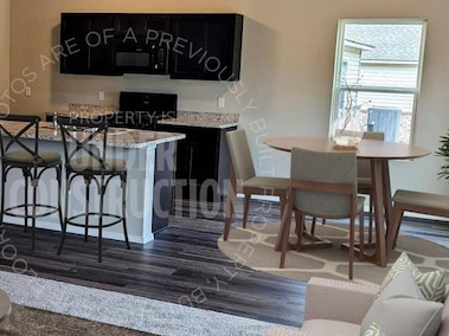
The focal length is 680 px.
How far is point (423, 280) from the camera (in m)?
2.482
